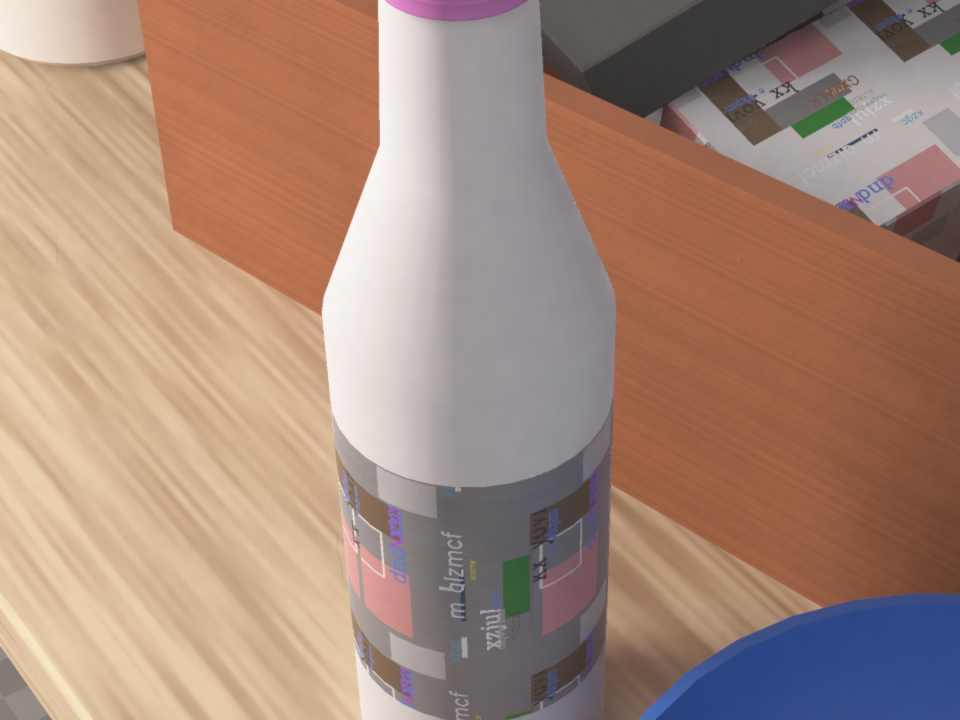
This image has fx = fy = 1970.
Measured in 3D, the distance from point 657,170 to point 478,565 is 12 centimeters.
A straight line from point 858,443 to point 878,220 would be 7 centimeters long.
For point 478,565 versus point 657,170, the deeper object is point 657,170.
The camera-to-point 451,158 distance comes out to 36 centimeters.
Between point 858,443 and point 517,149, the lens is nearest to point 517,149.
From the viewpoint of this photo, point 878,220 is 52 centimeters away.
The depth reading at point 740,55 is 53 centimeters.
